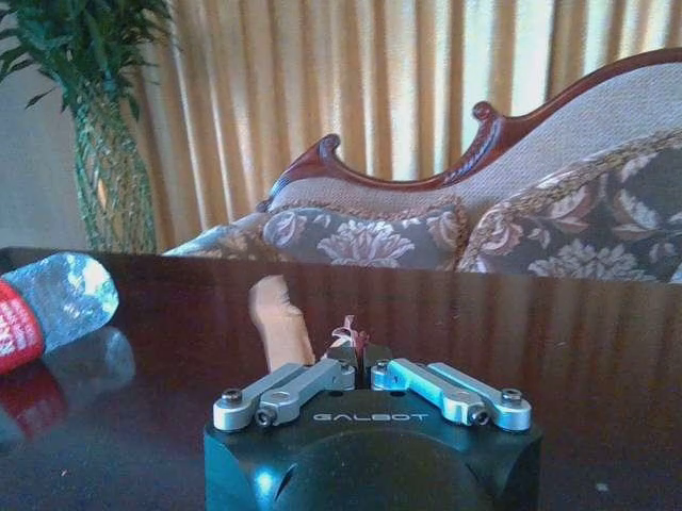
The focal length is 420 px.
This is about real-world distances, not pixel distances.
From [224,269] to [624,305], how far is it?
1.243ft

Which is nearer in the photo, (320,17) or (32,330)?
(32,330)

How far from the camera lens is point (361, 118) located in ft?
6.815

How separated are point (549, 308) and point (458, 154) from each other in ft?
5.809

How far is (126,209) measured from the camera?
6.546ft

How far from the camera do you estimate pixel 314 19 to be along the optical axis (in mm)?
1996

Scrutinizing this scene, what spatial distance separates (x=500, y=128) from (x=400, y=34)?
78.6cm

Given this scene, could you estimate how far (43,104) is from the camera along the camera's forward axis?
2.322 m

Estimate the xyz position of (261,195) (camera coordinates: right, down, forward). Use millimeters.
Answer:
(-433, -360, 2412)

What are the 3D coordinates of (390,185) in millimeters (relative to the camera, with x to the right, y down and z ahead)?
(205, -272, 1582)

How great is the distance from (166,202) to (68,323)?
2.507 m

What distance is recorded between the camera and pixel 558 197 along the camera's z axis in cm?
117.4

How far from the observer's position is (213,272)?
46.0cm

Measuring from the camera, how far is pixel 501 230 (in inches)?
47.80

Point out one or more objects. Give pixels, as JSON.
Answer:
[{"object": "small scrap", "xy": [347, 331]}, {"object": "tan scrap", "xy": [279, 320]}]

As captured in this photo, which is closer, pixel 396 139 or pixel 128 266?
pixel 128 266

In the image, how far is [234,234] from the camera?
1.484 metres

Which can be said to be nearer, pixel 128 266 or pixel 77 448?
pixel 77 448
